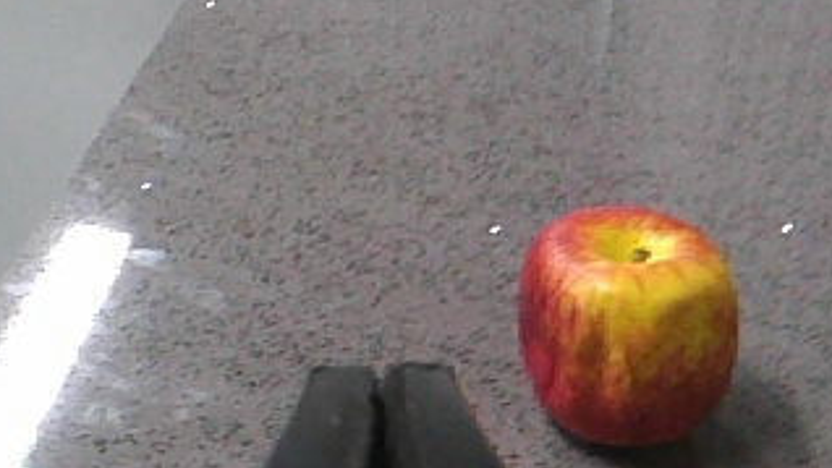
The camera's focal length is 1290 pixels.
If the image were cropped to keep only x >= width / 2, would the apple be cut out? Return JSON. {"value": "no"}
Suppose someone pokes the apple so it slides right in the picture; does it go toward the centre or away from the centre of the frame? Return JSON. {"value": "away from the centre"}
